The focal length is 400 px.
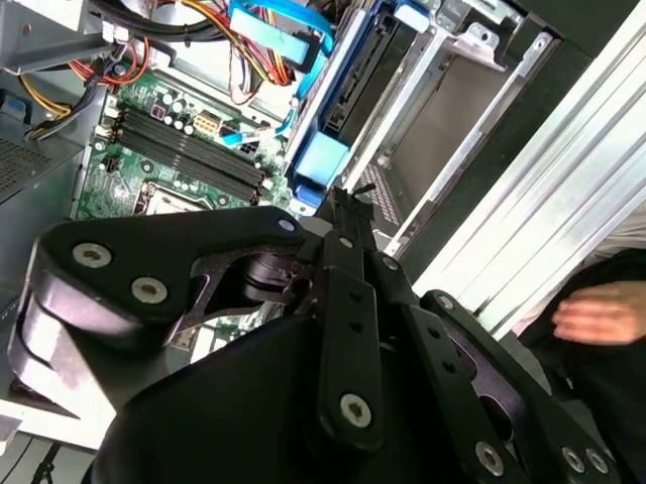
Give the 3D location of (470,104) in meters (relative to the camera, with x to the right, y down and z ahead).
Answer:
(0.099, -0.090, 0.265)

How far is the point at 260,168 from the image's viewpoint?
381 millimetres

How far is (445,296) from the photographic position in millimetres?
123

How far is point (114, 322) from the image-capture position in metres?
0.06

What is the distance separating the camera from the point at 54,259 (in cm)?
6.4

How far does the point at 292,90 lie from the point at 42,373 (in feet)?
1.06

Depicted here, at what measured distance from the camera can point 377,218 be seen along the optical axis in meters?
0.27

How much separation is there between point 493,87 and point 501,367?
0.19m

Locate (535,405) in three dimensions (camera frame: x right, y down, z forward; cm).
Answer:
(5.0, 3.9, 9.3)

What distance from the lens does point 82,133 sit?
14.59 inches

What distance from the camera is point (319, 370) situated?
0.07 metres

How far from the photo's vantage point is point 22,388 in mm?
320

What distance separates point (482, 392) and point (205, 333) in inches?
16.66

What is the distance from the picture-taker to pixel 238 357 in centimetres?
7.1

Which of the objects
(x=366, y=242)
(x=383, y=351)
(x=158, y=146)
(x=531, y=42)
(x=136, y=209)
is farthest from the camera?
(x=136, y=209)

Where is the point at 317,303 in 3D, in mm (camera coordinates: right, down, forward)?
(-1, 14, 91)

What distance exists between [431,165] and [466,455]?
0.835ft

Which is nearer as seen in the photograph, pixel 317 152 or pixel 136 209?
pixel 317 152

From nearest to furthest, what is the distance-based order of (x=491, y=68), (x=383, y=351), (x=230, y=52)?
(x=383, y=351) < (x=491, y=68) < (x=230, y=52)

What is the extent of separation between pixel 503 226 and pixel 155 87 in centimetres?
37.7

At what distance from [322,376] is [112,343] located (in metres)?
0.04

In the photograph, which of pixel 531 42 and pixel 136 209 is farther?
pixel 136 209
